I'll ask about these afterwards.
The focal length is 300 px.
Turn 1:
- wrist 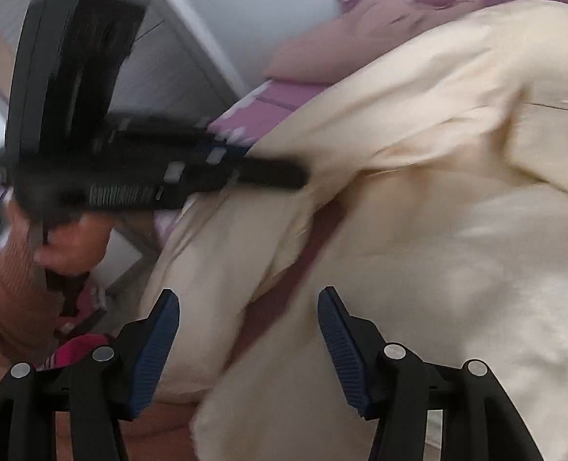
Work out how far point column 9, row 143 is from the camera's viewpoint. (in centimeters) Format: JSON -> {"answer_cm": 7.9}
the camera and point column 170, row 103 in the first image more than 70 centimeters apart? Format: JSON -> {"answer": true}
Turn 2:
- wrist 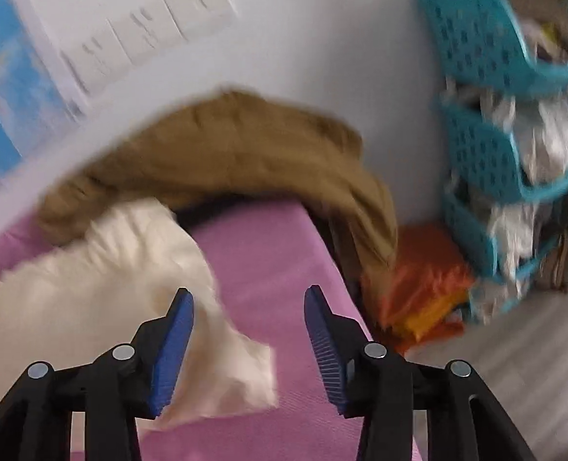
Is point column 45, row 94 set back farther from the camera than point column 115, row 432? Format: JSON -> {"answer": true}
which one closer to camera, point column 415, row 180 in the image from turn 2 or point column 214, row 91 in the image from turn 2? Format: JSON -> {"answer": "point column 214, row 91 in the image from turn 2"}
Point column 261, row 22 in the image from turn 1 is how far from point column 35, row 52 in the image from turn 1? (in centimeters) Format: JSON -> {"answer_cm": 90.5}
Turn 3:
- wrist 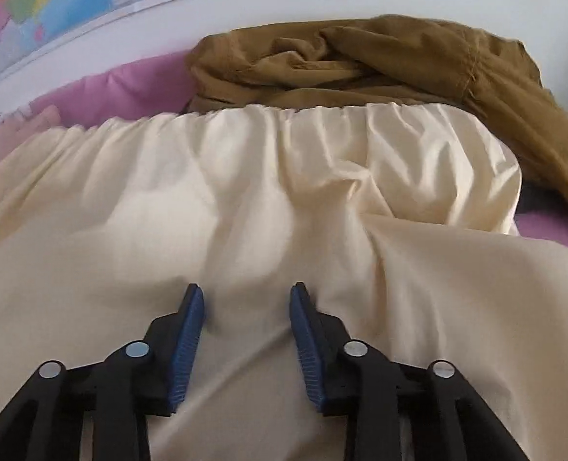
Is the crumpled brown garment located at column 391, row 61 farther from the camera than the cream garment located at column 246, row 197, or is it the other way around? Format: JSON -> {"answer": "crumpled brown garment"}
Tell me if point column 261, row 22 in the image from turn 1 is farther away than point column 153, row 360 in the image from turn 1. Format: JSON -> {"answer": true}
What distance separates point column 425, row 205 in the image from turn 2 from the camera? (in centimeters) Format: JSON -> {"answer_cm": 66.0}
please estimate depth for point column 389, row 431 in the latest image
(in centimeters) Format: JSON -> {"answer_cm": 5.0}
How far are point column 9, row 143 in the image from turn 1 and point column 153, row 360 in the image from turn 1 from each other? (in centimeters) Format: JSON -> {"answer_cm": 10.3}
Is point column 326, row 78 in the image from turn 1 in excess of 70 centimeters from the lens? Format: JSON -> {"answer": false}
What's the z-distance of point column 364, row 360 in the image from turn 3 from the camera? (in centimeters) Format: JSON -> {"answer_cm": 7.2}
